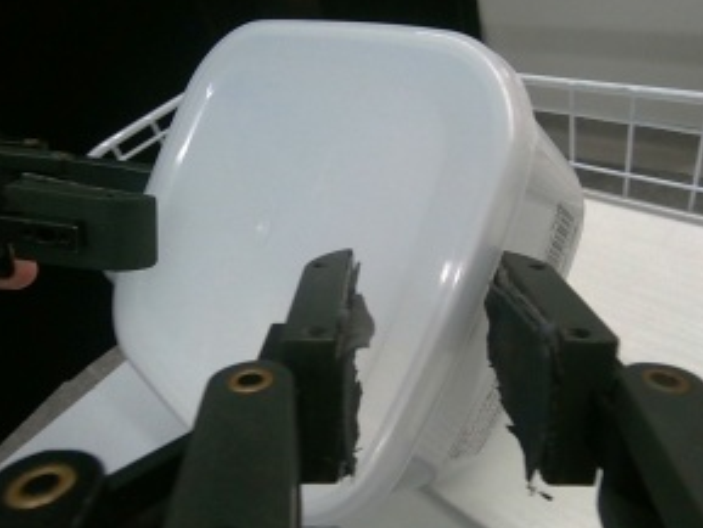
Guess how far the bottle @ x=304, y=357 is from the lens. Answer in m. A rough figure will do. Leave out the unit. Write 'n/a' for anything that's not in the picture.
n/a

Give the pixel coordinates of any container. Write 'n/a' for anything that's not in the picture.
x=351, y=156

